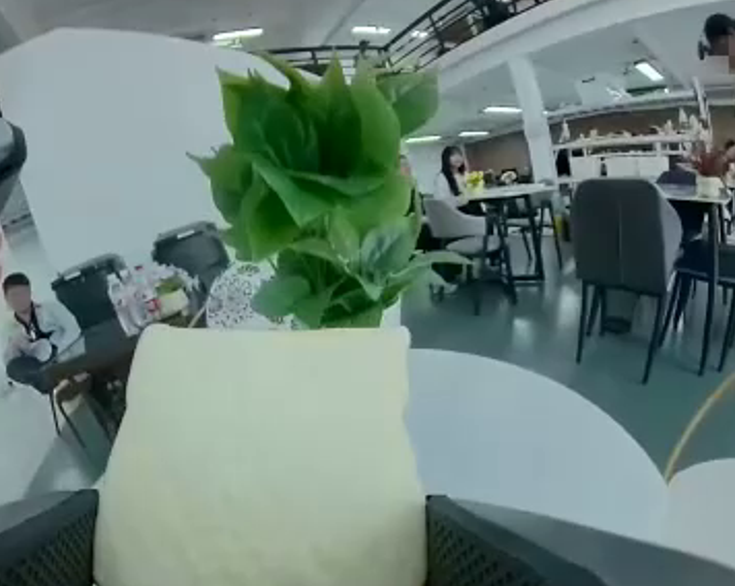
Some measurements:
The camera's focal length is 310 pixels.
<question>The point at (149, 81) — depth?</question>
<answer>216.6 cm</answer>
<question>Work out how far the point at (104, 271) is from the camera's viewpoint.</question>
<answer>165.2 cm</answer>
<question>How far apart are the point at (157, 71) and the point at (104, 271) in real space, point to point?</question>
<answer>203.8 cm</answer>
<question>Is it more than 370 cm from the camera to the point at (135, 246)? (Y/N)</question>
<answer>N</answer>
